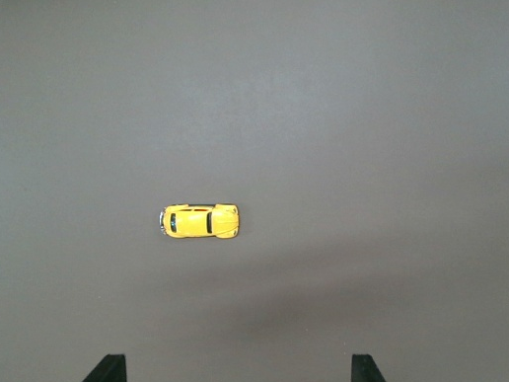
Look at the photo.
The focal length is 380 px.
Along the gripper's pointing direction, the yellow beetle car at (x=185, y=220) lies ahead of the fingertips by 357 mm.
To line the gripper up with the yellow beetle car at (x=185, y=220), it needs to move 97 mm to the left.
